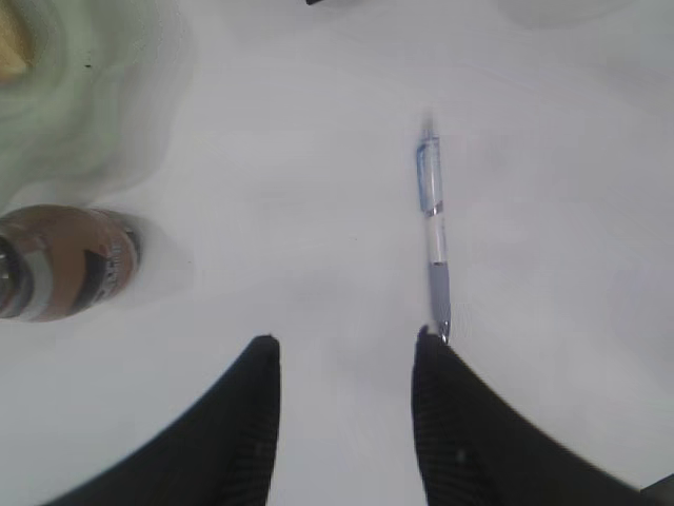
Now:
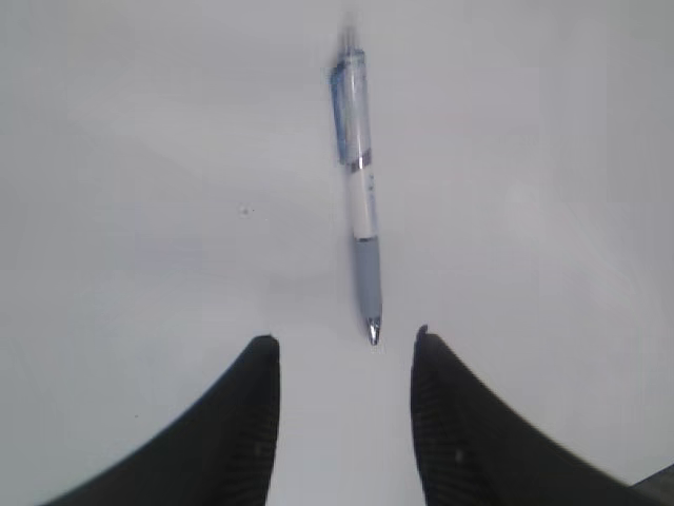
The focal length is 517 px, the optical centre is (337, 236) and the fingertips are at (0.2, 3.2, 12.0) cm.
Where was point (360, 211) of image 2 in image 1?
[434, 243]
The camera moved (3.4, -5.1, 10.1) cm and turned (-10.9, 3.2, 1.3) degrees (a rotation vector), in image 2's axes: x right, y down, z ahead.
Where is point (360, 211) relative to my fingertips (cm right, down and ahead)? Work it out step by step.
Same point in image 1: (434, 243)
Lens distortion: small
Corrected for the turn = (434, 243) rotated by (10.9, -3.2, -1.3) degrees = (405, 142)
Disparity in y = 142 - 211 = -69 px
Pixels from centre = 142 - 236 = -94 px
Depth = (focal length * move down - pixels from centre * move ahead) / disparity = (517 * (-5.1) - (-94) * 10.1) / (-69) = (-2636.7 - (-949.4)) / (-69) = -1687.3 / (-69) = 24.5 cm
Right of the camera = (x - centre x) * depth / focal length = (360 - 337) * 24.5 / 517 = 1.1 cm
Down from the camera = (y - centre y) * depth / focal length = (211 - 236) * 24.5 / 517 = -1.2 cm
From the fingertips = (right, down, depth) - fingertips = (1.1, -1.2, 24.5) - (0.2, 3.2, 12.0) = (0.9, -4.4, 12.5) cm
Is that point where the fingertips would close? no
